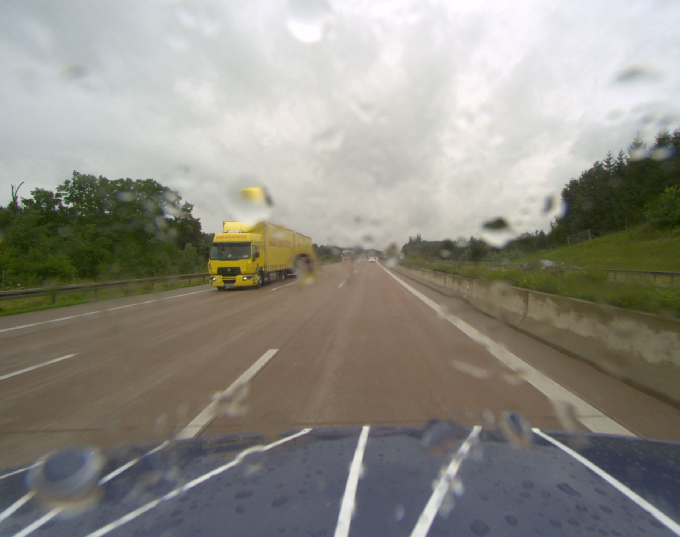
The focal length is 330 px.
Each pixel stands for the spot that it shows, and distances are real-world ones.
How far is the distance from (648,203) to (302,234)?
41392 millimetres

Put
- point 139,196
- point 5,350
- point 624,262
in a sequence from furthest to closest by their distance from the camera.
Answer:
point 139,196, point 624,262, point 5,350

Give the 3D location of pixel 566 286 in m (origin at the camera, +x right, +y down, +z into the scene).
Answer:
(5.19, 0.42, 7.11)

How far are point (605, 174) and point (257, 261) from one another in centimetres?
5995

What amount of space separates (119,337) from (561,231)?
229 ft

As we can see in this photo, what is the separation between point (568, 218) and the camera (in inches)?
2180

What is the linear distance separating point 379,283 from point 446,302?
29.0 feet

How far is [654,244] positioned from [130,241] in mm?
61527

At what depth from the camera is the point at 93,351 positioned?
7.01m

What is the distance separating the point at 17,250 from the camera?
28.8 m

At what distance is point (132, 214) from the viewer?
1816 inches

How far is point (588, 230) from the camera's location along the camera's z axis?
52595 mm

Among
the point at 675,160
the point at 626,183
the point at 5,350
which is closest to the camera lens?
the point at 5,350

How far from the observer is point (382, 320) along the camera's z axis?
28.9 ft

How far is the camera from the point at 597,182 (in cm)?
5416

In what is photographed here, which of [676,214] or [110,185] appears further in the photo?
[110,185]

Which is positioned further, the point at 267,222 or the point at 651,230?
the point at 651,230

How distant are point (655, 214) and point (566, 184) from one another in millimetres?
22695

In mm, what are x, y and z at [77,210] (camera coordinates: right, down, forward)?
(-35446, -7951, 48154)

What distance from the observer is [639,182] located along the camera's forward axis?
148ft

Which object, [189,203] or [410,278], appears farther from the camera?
[189,203]

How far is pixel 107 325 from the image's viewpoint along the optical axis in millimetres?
9871

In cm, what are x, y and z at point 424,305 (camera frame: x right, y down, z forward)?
(293, 126, 1105)
